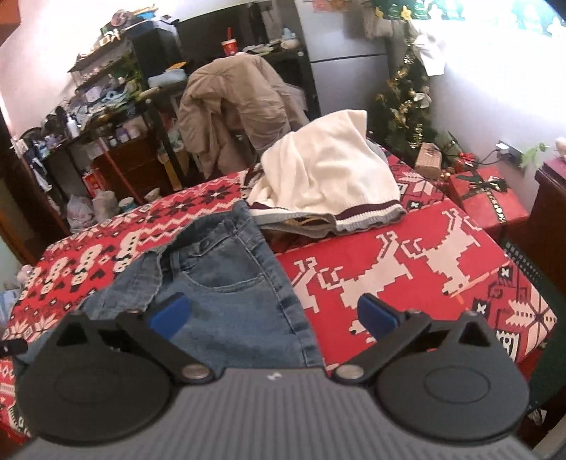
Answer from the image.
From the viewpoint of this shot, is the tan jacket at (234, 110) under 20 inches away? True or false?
false

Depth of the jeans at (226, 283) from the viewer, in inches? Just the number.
12.4

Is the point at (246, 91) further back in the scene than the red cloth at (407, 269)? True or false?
true

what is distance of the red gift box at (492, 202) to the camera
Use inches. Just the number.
25.7

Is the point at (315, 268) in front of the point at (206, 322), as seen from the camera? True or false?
false

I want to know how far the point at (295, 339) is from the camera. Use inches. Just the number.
8.6

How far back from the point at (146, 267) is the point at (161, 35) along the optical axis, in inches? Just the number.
34.0

